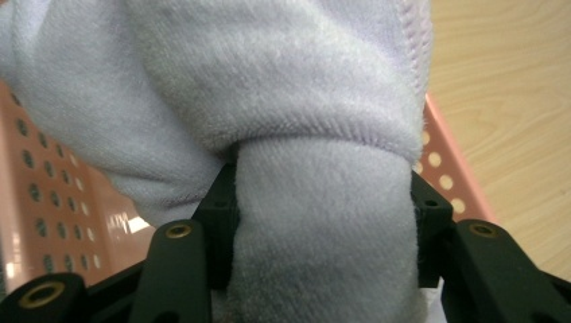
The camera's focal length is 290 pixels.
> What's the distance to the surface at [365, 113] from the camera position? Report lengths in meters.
0.064 meters, roughly.
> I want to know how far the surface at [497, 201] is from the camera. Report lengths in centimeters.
I'd estimate 27.3 centimeters.
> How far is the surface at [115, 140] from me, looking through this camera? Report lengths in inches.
It's 3.4 inches away.
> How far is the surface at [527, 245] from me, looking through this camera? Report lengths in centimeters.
Somewhere near 26.5 centimeters.
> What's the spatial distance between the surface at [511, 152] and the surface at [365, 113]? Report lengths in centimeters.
Approximately 31.5 centimeters.
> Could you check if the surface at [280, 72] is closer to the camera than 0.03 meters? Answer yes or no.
no
